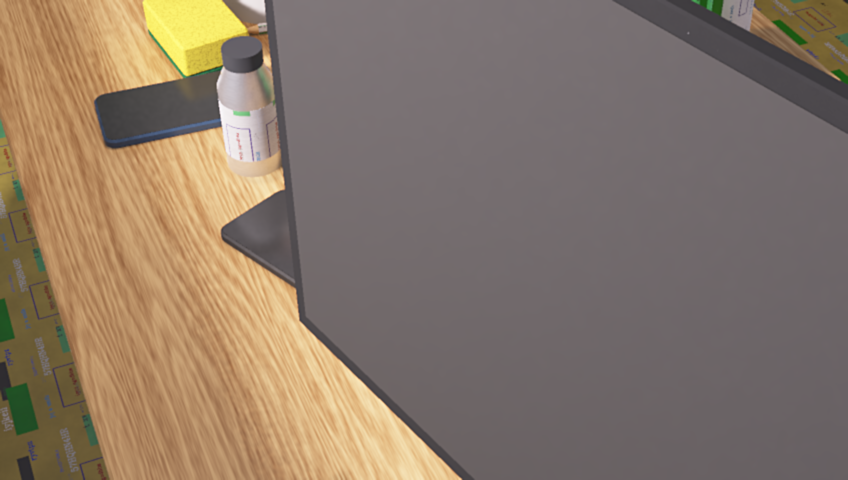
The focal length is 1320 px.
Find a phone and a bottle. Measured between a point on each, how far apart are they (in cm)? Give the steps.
Phone: pixel (159, 110), depth ≈ 106.0 cm
Bottle: pixel (248, 109), depth ≈ 96.5 cm
Gap across the image ≈ 8.5 cm
Depth gap = 106.0 − 96.5 = 9.5 cm
Total distance = √(gap across the image² + depth gap²) = √(8.5² + 9.5²) = 12.7 cm
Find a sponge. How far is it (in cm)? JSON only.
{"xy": [192, 32], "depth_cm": 109.9}
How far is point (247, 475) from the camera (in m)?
0.79
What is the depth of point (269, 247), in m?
0.93
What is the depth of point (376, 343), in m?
0.68
